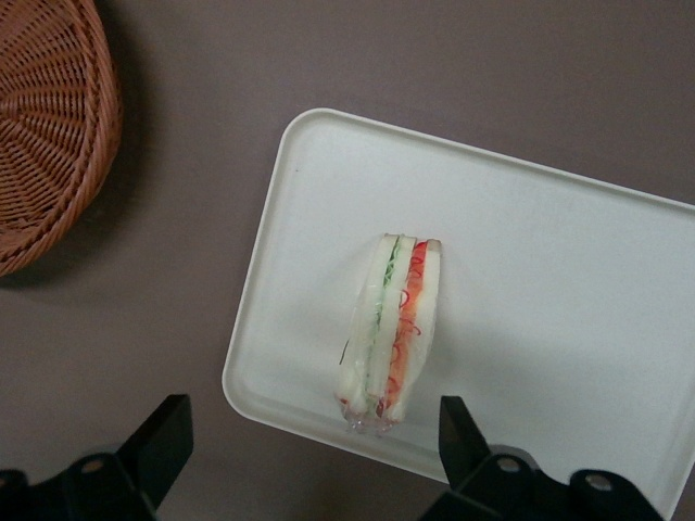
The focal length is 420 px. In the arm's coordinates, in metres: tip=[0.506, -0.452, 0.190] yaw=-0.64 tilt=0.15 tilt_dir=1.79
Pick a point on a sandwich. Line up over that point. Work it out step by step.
Sandwich: at (394, 329)
Going straight down, the gripper lands at: (354, 326)
Gap right in the picture ≈ 0.028 m
Gap up in the picture ≈ 0.001 m
Picture right, in the arm's axes = (cos(yaw), sin(yaw)) = (cos(-0.64), sin(-0.64)) = (0.802, -0.597)
Picture up, in the arm's axes = (-sin(yaw), cos(yaw)) = (0.597, 0.802)
Move = gap right · picture right + gap up · picture up = 0.028 · (0.802, -0.597) + 0.001 · (0.597, 0.802) = (0.023, -0.016) m
Target = tip + move = (0.506, -0.452) + (0.023, -0.016) = (0.529, -0.468) m
Length of the move = √(0.023² + (-0.016)²) = 0.028 m
Lined up to begin with (within 0.02 m)? 0.028 ≥ 0.02, so no
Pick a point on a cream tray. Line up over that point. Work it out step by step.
Cream tray: at (544, 271)
Going straight down, the gripper lands at: (354, 326)
Gap right in the picture ≈ 0.145 m
Gap up in the picture ≈ 0.034 m
Picture right, in the arm's axes = (cos(yaw), sin(yaw)) = (cos(-0.64), sin(-0.64)) = (0.802, -0.597)
Picture up, in the arm's axes = (-sin(yaw), cos(yaw)) = (0.597, 0.802)
Move = gap right · picture right + gap up · picture up = 0.145 · (0.802, -0.597) + 0.034 · (0.597, 0.802) = (0.137, -0.059) m
Target = tip + move = (0.506, -0.452) + (0.137, -0.059) = (0.643, -0.511) m
Length of the move = √(0.137² + (-0.059)²) = 0.149 m
Lined up to begin with (within 0.02 m)? 0.149 ≥ 0.02, so no
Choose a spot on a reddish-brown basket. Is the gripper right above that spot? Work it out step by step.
Reddish-brown basket: at (43, 130)
Going straight down, the gripper lands at: (354, 326)
Gap right in the picture ≈ -0.260 m
Gap up in the picture ≈ 0.155 m
Picture right, in the arm's axes = (cos(yaw), sin(yaw)) = (cos(-0.64), sin(-0.64)) = (0.802, -0.597)
Picture up, in the arm's axes = (-sin(yaw), cos(yaw)) = (0.597, 0.802)
Move = gap right · picture right + gap up · picture up = -0.260 · (0.802, -0.597) + 0.155 · (0.597, 0.802) = (-0.116, 0.280) m
Target = tip + move = (0.506, -0.452) + (-0.116, 0.280) = (0.390, -0.172) m
Length of the move = √((-0.116)² + 0.280²) = 0.303 m
Lined up (within 0.02 m)? 0.303 ≥ 0.02, so no
